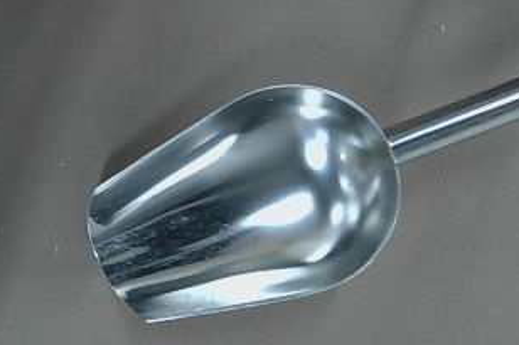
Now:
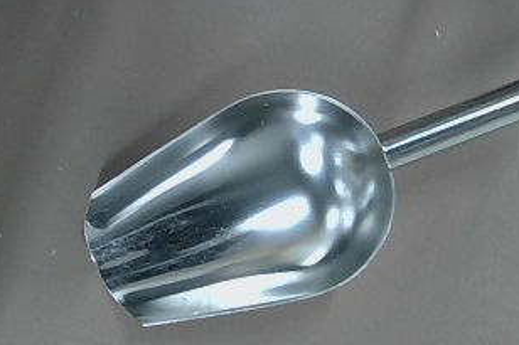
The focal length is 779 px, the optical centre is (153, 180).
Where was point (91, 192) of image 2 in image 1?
[94, 188]
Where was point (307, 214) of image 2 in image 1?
[311, 210]
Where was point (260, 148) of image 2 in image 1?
[264, 144]
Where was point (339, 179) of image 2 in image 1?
[344, 174]
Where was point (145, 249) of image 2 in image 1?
[148, 246]
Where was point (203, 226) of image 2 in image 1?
[206, 222]
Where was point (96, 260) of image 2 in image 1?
[99, 256]
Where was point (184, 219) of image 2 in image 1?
[187, 215]
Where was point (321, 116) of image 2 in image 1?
[325, 112]
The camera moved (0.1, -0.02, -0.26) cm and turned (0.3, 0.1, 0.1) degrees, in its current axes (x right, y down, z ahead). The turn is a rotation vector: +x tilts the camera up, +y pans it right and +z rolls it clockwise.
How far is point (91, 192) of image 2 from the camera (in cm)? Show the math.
In image 1: (94, 188)
Lens distortion: small
Without the rotation = (94, 188) rotated by (-0.3, -0.1, -0.1) degrees = (93, 192)
Shift in x = 93 - 91 = 2 px, too small to triangulate
Estimated depth ≈ 39.2 cm
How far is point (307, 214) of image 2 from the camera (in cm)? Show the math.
In image 1: (311, 210)
Lens distortion: small
Without the rotation = (311, 210) rotated by (-0.3, -0.1, -0.1) degrees = (310, 214)
Shift in x = 310 - 307 = 3 px, too small to triangulate
Estimated depth ≈ 36.4 cm
